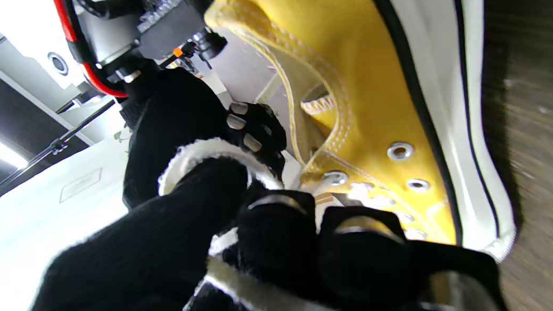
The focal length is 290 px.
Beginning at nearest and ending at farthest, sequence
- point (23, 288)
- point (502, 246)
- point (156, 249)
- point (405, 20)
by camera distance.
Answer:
point (156, 249) < point (405, 20) < point (502, 246) < point (23, 288)

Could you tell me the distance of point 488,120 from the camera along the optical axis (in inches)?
4.95

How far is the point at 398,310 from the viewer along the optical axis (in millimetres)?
62

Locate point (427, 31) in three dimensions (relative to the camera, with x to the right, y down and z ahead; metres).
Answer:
(0.049, -0.040, 0.095)

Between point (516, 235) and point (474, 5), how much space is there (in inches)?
5.06

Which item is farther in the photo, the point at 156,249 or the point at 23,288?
the point at 23,288

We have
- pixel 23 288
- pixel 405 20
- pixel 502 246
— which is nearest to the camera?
pixel 405 20

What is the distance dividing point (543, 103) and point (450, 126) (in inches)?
1.15

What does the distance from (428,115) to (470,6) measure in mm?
37

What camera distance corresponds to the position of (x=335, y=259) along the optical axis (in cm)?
6.6

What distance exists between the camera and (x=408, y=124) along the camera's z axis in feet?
0.374

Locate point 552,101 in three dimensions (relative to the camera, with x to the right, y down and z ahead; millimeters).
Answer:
(94, -18, 97)

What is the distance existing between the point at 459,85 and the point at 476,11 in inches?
0.94

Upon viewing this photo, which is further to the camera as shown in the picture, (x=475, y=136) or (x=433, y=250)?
(x=475, y=136)

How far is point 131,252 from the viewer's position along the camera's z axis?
0.060m

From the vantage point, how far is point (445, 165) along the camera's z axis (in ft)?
0.402

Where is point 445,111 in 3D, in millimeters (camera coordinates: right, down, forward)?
(64, -17, 109)

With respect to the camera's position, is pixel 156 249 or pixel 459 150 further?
pixel 459 150

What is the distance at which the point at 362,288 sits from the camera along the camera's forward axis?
6.3cm

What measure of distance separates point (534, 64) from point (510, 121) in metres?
0.027

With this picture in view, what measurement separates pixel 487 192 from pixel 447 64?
6.8 centimetres

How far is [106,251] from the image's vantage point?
5.9 cm

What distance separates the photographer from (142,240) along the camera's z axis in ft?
0.205
